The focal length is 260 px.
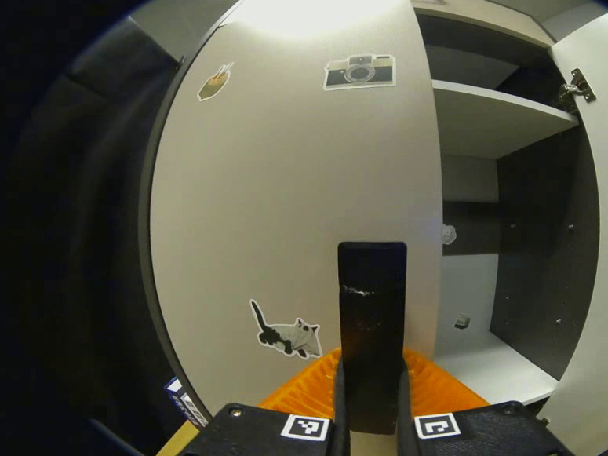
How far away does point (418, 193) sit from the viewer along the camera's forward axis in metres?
0.135

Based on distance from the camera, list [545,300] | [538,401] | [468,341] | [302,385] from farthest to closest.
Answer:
[468,341] → [545,300] → [538,401] → [302,385]

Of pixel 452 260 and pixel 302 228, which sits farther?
pixel 452 260

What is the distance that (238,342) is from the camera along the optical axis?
0.188m

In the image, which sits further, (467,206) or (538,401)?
(467,206)

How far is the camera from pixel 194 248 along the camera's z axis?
199 millimetres

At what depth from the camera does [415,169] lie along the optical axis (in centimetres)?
13.6

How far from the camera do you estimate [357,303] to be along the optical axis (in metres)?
0.105

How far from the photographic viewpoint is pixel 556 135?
19.9cm

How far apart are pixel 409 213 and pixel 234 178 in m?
0.128

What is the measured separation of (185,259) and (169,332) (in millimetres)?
98

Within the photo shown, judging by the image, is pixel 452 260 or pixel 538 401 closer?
pixel 538 401

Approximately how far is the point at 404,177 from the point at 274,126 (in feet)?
0.333

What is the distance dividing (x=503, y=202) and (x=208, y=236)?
0.517 m

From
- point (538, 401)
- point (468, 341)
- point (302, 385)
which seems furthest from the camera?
point (468, 341)

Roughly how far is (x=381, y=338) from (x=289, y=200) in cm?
11.0

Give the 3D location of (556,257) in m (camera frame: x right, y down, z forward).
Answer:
(0.356, 0.046, 0.220)

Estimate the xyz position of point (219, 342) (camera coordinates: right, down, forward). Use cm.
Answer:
(-8.3, 11.2, 19.6)

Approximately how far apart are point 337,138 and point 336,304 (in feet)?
0.403

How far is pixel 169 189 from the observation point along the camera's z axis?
0.208 m

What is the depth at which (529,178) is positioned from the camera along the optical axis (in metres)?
0.291

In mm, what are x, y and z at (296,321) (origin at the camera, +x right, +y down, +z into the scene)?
(-8, 74, 168)

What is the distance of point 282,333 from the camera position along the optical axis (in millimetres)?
173
